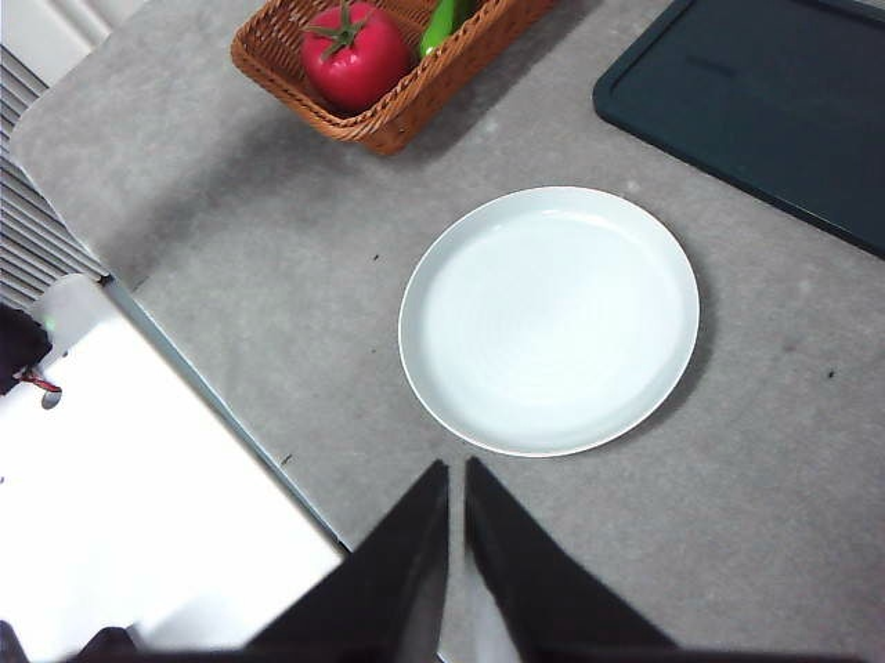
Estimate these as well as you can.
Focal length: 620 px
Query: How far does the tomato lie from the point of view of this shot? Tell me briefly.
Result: That's 47.6 cm.
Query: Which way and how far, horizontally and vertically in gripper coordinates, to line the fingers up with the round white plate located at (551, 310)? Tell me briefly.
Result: Go 6.2 cm right and 6.1 cm down.
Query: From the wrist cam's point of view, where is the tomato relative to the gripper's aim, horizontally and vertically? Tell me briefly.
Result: You'd go 7.5 cm left and 9.7 cm up.
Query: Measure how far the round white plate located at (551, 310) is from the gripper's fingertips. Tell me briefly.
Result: It's 28.7 cm.
